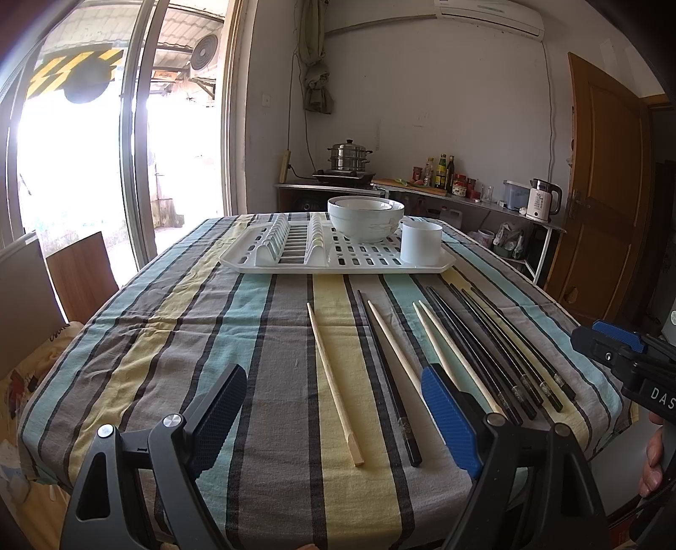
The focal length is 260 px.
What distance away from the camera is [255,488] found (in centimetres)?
12.1

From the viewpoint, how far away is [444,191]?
137.4 centimetres

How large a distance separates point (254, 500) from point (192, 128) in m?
3.128

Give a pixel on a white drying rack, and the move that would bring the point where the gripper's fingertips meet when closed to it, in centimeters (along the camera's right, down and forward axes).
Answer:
(271, 265), offset (-9.5, -8.2, 25.0)

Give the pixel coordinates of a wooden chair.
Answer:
(80, 275)

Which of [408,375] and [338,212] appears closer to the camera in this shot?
[408,375]

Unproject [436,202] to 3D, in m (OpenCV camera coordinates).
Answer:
(0.701, -0.649, 1.609)

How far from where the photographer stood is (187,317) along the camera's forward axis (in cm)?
27.0

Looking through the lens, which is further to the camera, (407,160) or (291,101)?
(407,160)

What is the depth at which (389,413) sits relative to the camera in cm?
18.0

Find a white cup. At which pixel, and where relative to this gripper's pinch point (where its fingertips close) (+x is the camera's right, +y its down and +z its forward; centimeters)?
(421, 243), offset (13.5, -11.7, 25.5)

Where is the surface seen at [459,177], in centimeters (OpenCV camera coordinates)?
(84.3, -80.6, 147.9)

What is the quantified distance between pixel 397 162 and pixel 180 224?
2.311 meters

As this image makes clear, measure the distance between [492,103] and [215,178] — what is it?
76.39 inches

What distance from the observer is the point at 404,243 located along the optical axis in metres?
0.407

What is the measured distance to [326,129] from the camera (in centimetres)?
173.1

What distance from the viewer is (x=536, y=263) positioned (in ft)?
4.150

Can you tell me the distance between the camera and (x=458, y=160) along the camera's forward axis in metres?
1.479

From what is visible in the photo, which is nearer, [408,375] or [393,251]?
[408,375]

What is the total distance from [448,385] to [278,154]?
1778 mm
